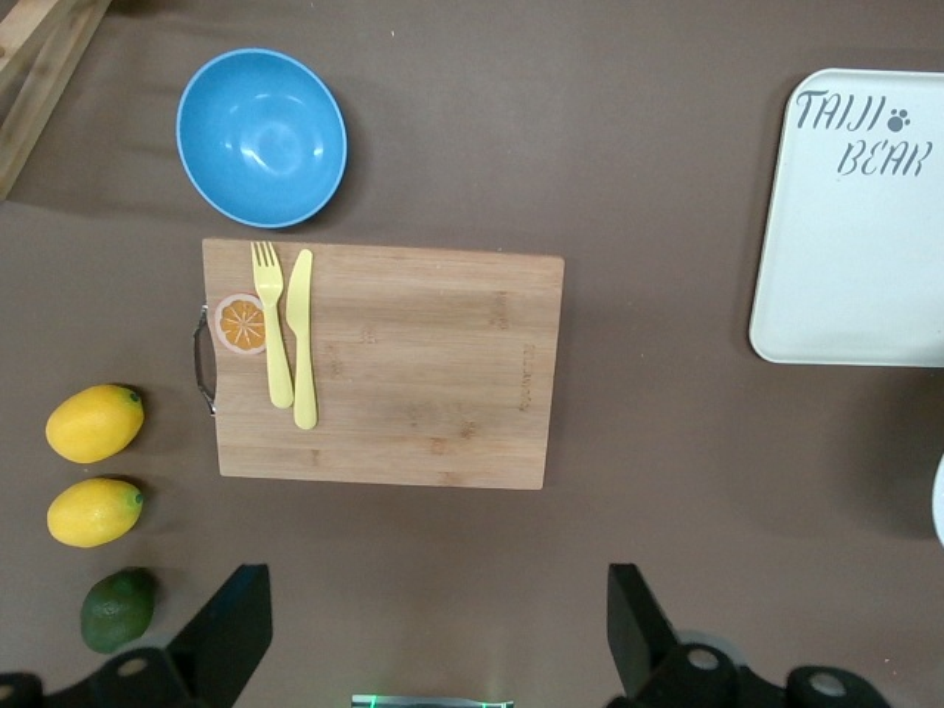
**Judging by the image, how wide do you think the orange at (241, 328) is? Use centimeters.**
4.4 cm

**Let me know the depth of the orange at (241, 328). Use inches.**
20.9 in

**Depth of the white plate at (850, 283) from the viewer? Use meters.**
0.547 m

